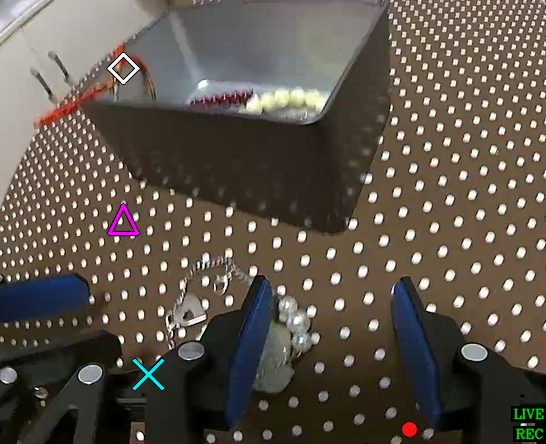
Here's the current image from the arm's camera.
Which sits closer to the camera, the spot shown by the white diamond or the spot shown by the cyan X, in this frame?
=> The spot shown by the cyan X is closer to the camera.
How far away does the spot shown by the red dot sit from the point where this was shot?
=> The spot shown by the red dot sits about 10.6 cm away.
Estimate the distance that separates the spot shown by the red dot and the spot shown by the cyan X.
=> My estimate is 9.3 cm.
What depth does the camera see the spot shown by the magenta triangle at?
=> 19.8 cm or so.
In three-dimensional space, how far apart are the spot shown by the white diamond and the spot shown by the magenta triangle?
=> Looks like 8.8 cm.
